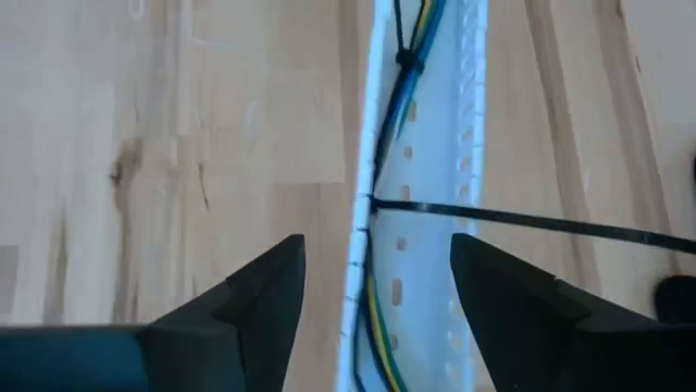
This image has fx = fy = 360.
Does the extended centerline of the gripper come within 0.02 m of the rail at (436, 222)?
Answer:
No.
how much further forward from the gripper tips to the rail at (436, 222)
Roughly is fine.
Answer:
0.08 m.
